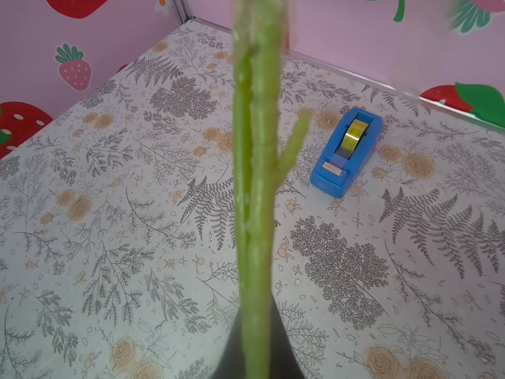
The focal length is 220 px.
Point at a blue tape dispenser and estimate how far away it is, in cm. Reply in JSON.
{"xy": [347, 153], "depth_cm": 30.0}
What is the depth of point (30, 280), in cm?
30.9
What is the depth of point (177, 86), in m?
0.476
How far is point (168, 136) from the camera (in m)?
0.408
